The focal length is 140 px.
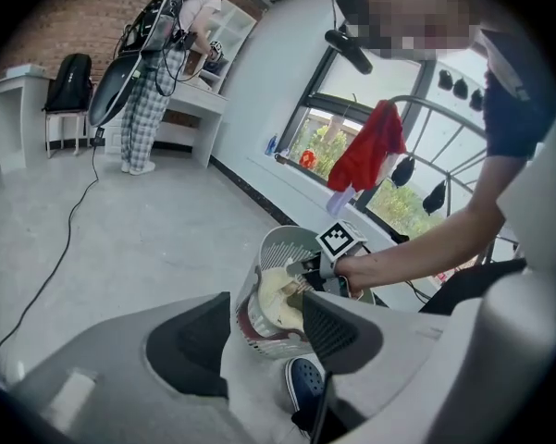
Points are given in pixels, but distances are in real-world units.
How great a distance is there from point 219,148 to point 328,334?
5.917 feet

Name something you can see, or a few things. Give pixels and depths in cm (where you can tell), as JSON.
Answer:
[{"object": "blue shoe", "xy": [302, 378]}, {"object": "red garment", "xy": [369, 147], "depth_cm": 39.8}, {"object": "cloth", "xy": [278, 299]}, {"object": "basket", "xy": [286, 245], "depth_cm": 45.0}]

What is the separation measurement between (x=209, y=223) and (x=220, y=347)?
2.381ft

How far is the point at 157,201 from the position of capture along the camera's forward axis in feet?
2.088

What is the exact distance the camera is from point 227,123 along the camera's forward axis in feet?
4.390

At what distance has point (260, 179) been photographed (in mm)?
1144

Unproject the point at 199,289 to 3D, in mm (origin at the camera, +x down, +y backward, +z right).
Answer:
(233, -406, -266)

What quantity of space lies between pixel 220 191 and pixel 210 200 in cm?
18.7

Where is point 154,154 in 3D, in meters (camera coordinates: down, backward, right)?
(-0.725, -1.091, -1.289)

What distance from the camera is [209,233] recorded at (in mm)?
651

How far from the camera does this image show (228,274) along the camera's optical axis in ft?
1.700

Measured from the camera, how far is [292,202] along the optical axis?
0.989 metres

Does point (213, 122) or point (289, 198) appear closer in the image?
point (289, 198)

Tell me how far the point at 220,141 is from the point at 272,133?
0.694 m

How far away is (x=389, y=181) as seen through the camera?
0.881 meters

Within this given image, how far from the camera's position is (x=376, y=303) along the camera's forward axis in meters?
0.703

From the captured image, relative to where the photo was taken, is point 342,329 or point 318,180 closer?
point 342,329

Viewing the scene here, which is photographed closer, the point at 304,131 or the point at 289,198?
the point at 289,198
